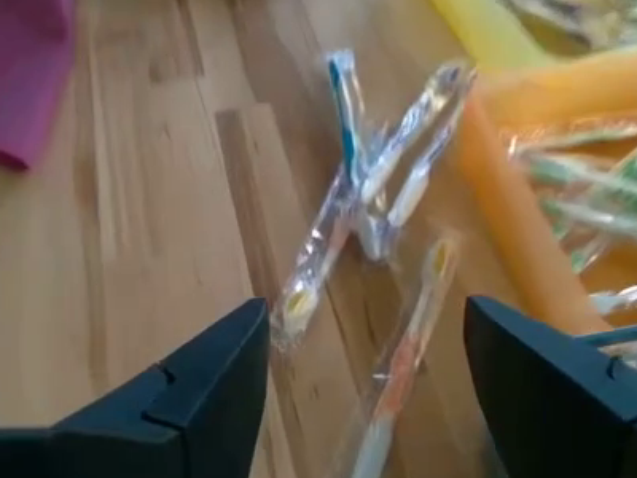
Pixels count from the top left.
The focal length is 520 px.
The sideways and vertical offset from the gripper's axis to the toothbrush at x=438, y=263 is 0.059 m right and 0.081 m down.
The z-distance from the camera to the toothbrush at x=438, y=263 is 0.326 m.
